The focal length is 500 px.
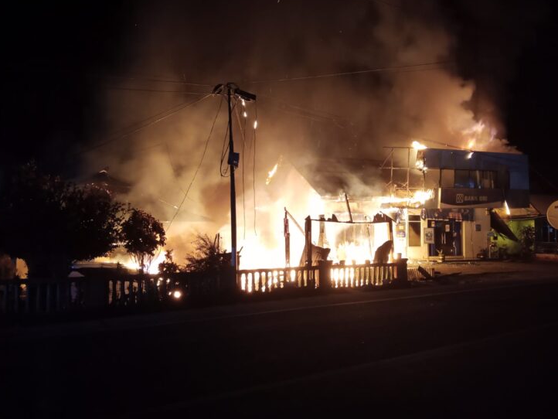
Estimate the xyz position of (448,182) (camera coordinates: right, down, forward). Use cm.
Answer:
(829, -134, 2451)

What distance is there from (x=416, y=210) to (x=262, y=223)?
727 centimetres

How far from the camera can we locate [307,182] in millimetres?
20647

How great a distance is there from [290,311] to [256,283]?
2.43m

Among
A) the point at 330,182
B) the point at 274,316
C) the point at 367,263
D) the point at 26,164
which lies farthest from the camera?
the point at 330,182

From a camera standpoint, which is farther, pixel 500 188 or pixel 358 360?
pixel 500 188

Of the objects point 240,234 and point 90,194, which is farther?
point 240,234

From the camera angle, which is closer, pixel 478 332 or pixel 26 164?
pixel 478 332

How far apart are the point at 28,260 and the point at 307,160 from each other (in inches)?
550

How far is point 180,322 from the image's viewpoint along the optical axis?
9.05m

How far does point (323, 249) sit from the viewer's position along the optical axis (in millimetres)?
14874

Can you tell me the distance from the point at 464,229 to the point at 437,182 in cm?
302

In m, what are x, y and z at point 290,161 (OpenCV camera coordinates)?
(0.54, -2.13, 22.57)

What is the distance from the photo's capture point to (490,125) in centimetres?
2923

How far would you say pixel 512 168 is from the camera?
2575 cm

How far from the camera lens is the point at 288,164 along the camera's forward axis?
75.2ft

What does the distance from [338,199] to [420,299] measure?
8642 millimetres

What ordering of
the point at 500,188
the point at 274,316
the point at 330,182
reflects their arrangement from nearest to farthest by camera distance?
the point at 274,316
the point at 330,182
the point at 500,188

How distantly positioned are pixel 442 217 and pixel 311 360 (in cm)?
1994

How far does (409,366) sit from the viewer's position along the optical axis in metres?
5.76

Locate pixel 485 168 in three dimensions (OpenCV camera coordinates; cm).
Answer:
(1041, -208, 2523)

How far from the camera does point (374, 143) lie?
2906 cm

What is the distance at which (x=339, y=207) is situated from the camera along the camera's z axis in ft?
67.5
